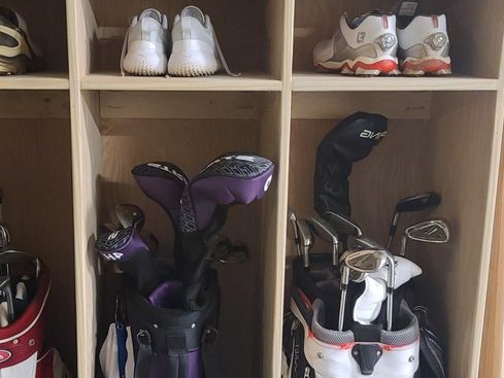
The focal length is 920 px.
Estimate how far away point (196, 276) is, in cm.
194.9
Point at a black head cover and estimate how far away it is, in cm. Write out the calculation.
Position in the image: (343, 160)
Edge pixels: (317, 211), (366, 114)
Span in pixels = sqrt((366 - 317)**2 + (211 - 114)**2) = 109 px
True span ~ 23.9 cm
Distance from the camera = focal length * true span / span in pixels = 920 * 23.9 / 109 = 201.7 cm
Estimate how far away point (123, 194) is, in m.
2.218
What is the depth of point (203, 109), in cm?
215.0
